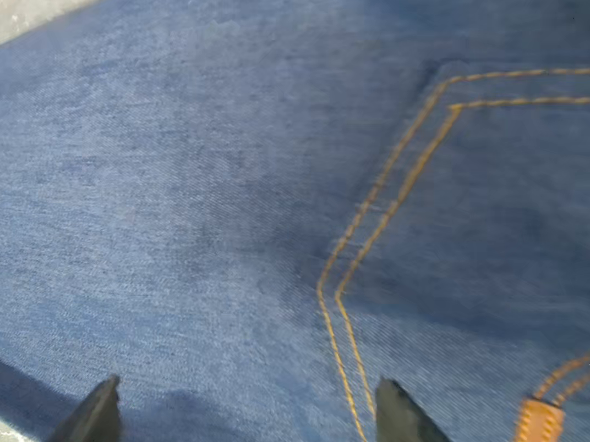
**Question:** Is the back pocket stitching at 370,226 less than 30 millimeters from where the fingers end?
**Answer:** no

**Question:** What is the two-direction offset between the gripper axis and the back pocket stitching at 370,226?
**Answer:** right by 43 millimeters / up by 23 millimeters

